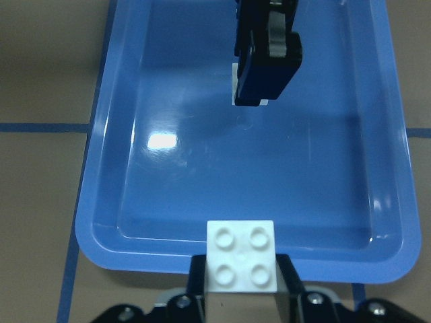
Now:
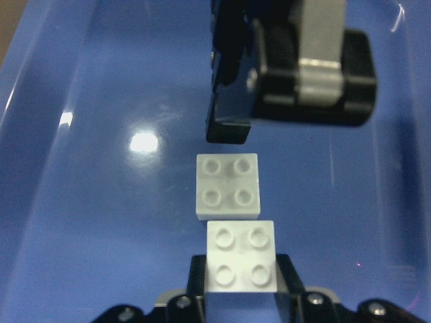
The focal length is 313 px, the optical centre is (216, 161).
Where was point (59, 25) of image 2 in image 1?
[135, 15]
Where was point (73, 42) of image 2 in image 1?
[141, 26]
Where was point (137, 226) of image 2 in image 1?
[194, 126]
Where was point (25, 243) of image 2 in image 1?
[131, 140]
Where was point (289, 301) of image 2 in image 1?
on the gripper
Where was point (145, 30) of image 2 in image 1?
[184, 16]
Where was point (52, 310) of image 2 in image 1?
[152, 172]
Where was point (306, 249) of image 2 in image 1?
[292, 130]
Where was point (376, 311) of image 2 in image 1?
on the gripper
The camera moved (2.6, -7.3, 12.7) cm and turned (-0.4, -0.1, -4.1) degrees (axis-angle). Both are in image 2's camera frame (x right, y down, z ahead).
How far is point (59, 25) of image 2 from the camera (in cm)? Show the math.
In image 1: (135, 15)
Lens distortion: small
With the camera's turn undone = (135, 15) rotated by (0.4, 0.1, 4.1) degrees = (146, 7)
Shift in x = 146 − 59 = 87 px
Pixels from centre = 146 − 216 = -70 px
Depth = (focal length × move right − pixels from centre × move ahead) ÷ shift = (313 × 2.6 − (-70) × 12.7) ÷ 87 = (813.8 − (-889)) ÷ 87 = 1702.8 ÷ 87 = 19.6 cm
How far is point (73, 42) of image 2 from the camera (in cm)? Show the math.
In image 1: (141, 26)
Lens distortion: small
With the camera's turn undone = (141, 26) rotated by (0.4, 0.1, 4.1) degrees = (151, 18)
Shift in x = 151 − 73 = 78 px
Pixels from centre = 151 − 216 = -65 px
Depth = (focal length × move right − pixels from centre × move ahead) ÷ shift = (313 × 2.6 − (-65) × 12.7) ÷ 78 = (813.8 − (-825.5)) ÷ 78 = 1639.3 ÷ 78 = 21.0 cm
